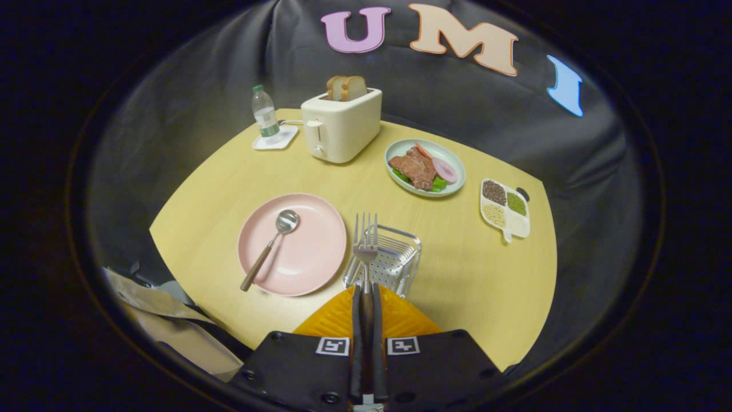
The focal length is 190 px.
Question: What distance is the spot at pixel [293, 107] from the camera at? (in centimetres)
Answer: 72.0 centimetres.

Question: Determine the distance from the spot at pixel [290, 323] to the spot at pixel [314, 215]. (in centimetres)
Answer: 23.6 centimetres.

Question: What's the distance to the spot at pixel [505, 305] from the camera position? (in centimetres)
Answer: 25.0 centimetres.

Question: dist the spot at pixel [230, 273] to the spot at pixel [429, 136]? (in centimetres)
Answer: 69.3 centimetres.

